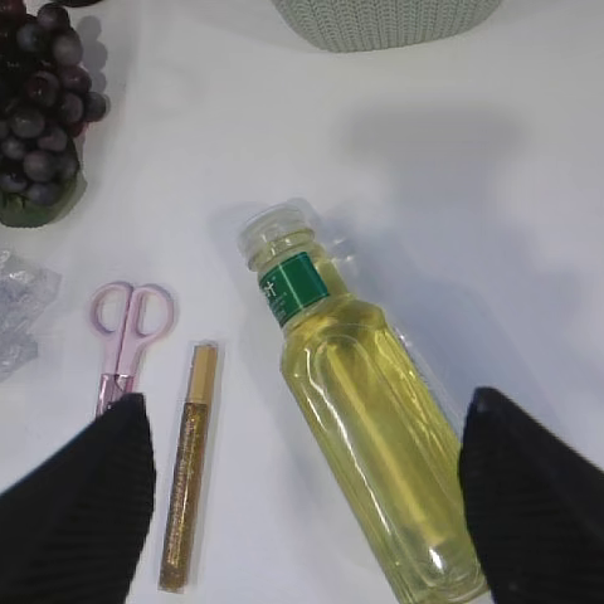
Q1. Which way should the wrist shift in the image, right or left, to go from hovering above the scissors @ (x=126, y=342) to hovering above the bottle @ (x=384, y=434)?
A1. Right.

Q2. Would a gripper moving from the bottle @ (x=384, y=434) to the scissors need to go leftward in the frame?
A2. Yes.

